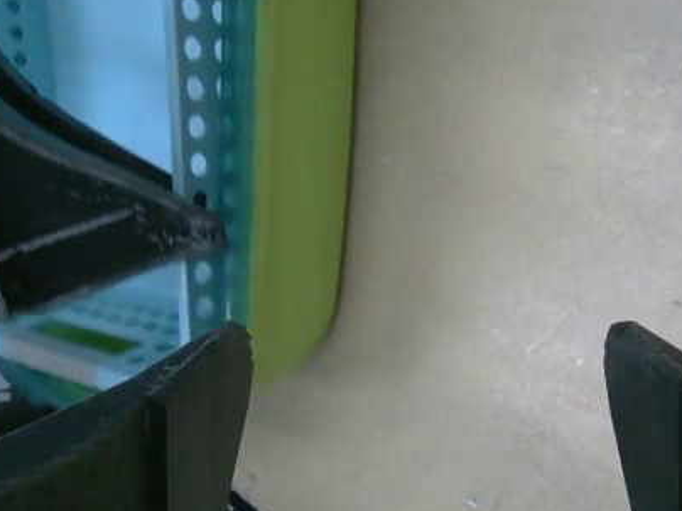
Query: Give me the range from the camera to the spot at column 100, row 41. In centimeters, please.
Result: 43.2
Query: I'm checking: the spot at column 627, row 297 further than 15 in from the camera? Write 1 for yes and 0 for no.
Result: 0
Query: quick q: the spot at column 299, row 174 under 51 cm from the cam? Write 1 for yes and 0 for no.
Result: 1
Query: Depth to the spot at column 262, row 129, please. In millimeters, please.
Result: 293
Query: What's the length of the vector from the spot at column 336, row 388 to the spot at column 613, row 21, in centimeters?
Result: 22.8
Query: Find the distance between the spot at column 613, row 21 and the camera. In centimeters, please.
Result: 26.7
